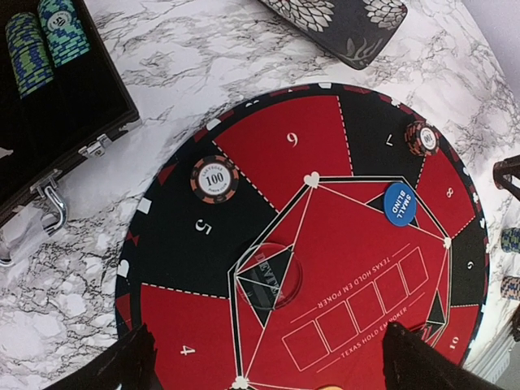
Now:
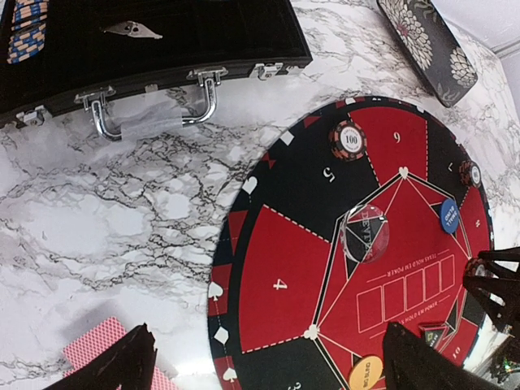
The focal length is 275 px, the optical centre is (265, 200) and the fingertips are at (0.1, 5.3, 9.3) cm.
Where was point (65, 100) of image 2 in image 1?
out of view
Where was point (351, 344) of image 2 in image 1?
[295, 383]
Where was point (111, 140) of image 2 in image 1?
[9, 266]
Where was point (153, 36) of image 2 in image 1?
[7, 154]
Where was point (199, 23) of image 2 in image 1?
[29, 126]
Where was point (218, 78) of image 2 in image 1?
[53, 182]
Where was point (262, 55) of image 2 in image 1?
[81, 138]
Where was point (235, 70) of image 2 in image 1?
[67, 163]
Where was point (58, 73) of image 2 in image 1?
out of view
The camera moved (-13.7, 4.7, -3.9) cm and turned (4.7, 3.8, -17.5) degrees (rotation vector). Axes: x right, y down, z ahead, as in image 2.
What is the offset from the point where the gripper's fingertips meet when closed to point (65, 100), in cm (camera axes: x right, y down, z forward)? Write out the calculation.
Same point in image 1: out of view, so can't triangulate
Estimated depth ≈ 16.8 cm
Right of the camera ≈ -15.8 cm
Down from the camera ≈ -7.9 cm
Offset = (right, down, depth) - fingertips = (-15.8, -7.9, 16.8) - (0.1, 5.3, 9.3) = (-15.9, -13.2, 7.5) cm
Would closing now pinch that exact spot? no
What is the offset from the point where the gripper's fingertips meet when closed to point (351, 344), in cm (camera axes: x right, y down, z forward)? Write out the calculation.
Same point in image 1: (295, 383)
Lens distortion: too large to triangulate
Estimated depth ≈ 25.8 cm
Right of the camera ≈ 9.3 cm
Down from the camera ≈ 15.5 cm
Offset = (right, down, depth) - fingertips = (9.3, 15.5, 25.8) - (0.1, 5.3, 9.3) = (9.2, 10.2, 16.5) cm
Would closing now pinch that exact spot? no
